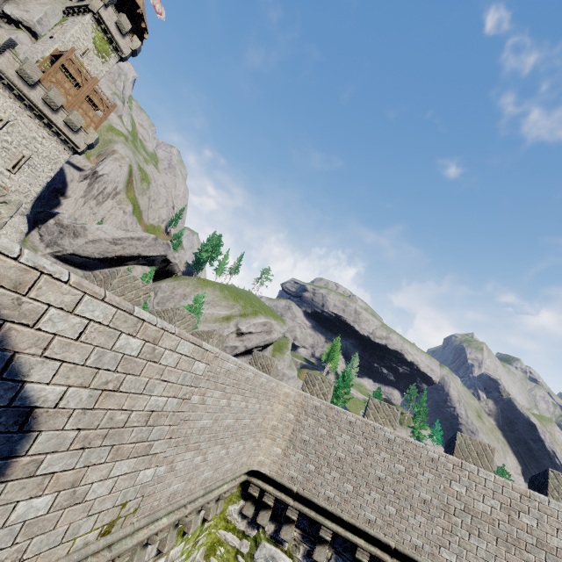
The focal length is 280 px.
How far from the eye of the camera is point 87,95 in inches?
1390

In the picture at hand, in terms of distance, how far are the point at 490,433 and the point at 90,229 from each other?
347 ft

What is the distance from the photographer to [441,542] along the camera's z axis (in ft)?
23.0

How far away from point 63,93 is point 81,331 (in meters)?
42.1

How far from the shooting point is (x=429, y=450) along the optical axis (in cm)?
783

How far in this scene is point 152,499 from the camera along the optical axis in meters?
4.06

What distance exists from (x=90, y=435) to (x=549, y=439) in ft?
362

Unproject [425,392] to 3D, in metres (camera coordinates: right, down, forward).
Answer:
(34.57, 26.58, 67.25)

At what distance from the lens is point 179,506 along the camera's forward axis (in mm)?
4754

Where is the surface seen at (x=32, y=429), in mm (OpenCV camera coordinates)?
(-1986, 1188, 2242)

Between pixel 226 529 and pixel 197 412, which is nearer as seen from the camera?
pixel 197 412

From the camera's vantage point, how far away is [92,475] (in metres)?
2.93

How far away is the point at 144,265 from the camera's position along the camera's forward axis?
4625 cm

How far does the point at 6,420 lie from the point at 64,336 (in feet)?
2.16

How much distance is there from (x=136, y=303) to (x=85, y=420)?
612cm

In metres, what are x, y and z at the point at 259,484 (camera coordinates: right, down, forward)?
(-0.64, 6.09, 8.41)

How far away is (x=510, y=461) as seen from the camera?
2904 inches

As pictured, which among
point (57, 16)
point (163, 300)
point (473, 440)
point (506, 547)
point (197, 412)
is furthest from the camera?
point (57, 16)

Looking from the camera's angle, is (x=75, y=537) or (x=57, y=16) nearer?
(x=75, y=537)

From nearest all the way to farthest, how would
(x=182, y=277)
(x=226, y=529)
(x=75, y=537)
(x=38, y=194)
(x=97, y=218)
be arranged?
(x=75, y=537) → (x=226, y=529) → (x=38, y=194) → (x=182, y=277) → (x=97, y=218)

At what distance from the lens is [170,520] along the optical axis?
16.0ft

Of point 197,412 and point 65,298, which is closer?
point 65,298

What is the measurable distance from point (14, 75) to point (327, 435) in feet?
133
